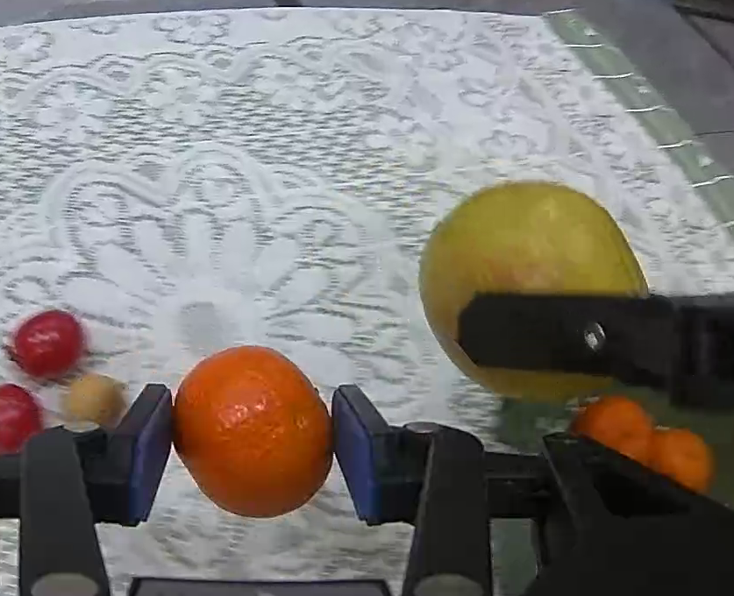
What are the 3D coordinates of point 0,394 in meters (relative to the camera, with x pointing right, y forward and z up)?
(-0.151, 0.241, -0.044)

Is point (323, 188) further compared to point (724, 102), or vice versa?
point (724, 102)

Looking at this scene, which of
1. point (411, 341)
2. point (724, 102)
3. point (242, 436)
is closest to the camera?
point (242, 436)

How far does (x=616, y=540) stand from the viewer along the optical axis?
0.229ft

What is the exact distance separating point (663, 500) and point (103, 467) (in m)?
0.089

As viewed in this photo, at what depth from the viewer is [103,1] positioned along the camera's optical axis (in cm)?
112.0

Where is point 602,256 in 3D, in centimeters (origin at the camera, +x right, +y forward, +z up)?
(6.5, 17.2, 1.0)

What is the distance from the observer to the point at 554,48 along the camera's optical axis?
0.609 metres

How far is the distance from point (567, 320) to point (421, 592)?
3.59 inches

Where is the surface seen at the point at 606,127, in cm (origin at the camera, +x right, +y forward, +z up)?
(22.1, 55.1, 14.8)

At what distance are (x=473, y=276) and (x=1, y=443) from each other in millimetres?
200

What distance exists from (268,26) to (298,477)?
431mm

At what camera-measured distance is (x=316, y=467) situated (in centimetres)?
14.9

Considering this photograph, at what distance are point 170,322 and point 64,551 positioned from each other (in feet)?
0.843

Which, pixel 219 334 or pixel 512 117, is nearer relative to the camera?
pixel 219 334

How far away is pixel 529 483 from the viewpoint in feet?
0.325

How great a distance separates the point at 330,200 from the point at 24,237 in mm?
181

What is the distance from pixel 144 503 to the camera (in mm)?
109

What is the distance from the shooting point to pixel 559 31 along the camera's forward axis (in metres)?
0.642

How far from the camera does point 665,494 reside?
0.273 feet

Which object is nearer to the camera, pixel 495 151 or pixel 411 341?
pixel 411 341

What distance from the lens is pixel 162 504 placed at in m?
0.264

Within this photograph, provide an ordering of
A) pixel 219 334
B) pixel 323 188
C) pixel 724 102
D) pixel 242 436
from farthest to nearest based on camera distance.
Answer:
pixel 724 102, pixel 323 188, pixel 219 334, pixel 242 436
